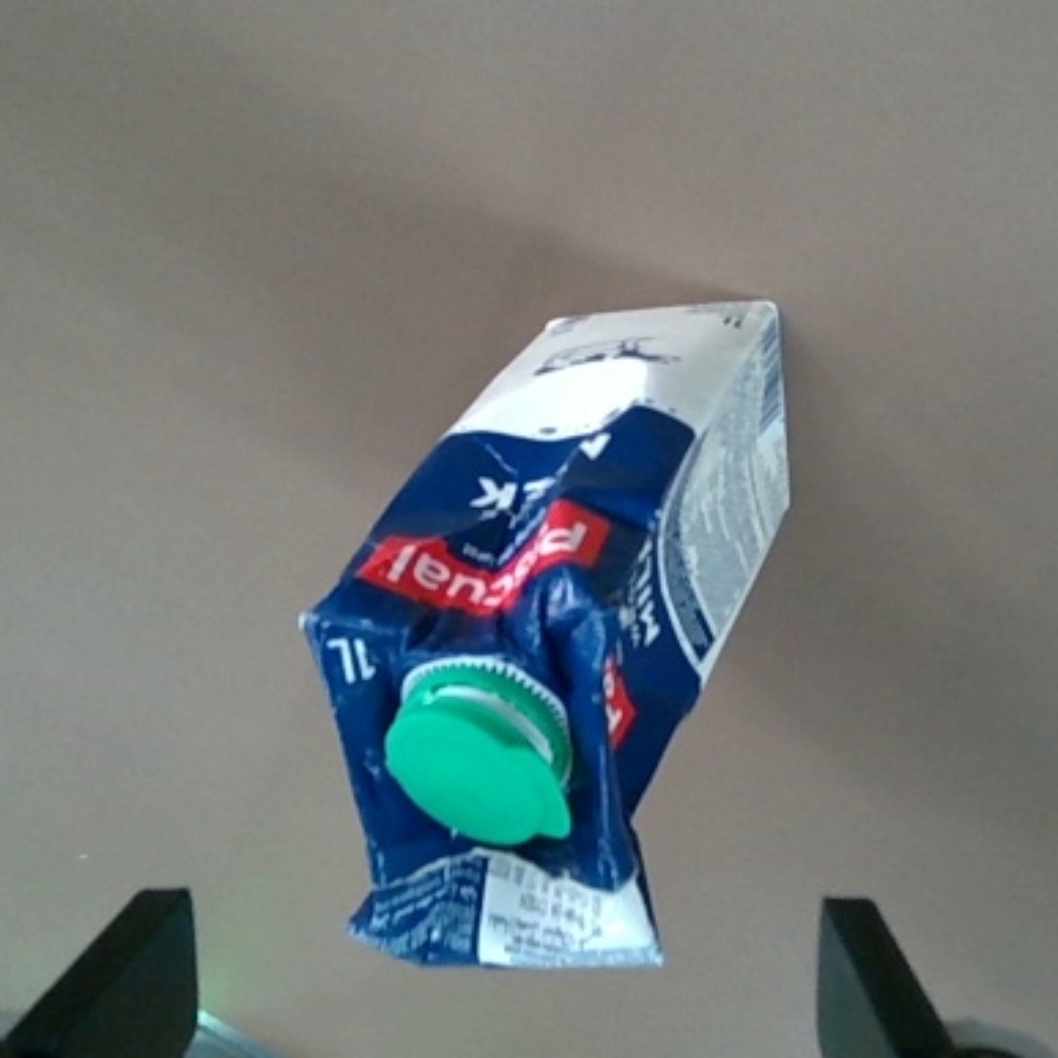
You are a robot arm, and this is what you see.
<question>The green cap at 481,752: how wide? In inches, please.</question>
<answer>1.2 in</answer>
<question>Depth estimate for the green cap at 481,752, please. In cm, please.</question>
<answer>17.0 cm</answer>
